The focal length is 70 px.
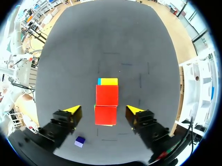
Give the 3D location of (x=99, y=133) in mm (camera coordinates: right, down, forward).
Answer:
(-23, 182, 201)

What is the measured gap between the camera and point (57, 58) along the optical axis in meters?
0.241

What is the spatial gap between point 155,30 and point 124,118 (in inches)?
15.52

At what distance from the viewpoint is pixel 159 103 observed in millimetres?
194

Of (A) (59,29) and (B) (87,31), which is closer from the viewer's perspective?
(B) (87,31)

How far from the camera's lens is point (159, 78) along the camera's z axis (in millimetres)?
202

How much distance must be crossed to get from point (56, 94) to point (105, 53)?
0.752 ft

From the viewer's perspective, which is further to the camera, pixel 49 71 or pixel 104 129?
pixel 49 71

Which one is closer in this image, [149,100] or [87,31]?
[149,100]

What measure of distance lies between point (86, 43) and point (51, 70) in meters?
0.179

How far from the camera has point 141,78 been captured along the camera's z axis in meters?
0.209

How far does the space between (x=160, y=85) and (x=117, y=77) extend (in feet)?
0.510

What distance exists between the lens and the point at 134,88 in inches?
8.18

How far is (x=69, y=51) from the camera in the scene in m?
0.239

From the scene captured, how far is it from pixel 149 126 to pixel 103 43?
0.831ft

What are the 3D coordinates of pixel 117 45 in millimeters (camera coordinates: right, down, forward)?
(39, -120, 225)

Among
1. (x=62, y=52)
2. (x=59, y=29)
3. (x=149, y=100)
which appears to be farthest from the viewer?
(x=59, y=29)

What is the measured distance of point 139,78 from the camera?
20.9cm

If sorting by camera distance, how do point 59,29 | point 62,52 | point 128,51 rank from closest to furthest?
point 128,51, point 62,52, point 59,29

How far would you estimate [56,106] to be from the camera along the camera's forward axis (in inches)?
8.75

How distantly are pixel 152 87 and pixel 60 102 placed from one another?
32.2 centimetres

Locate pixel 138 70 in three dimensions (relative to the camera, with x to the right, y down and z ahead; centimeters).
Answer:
(10.1, -3.2, 21.2)

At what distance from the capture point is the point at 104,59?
8.80 inches
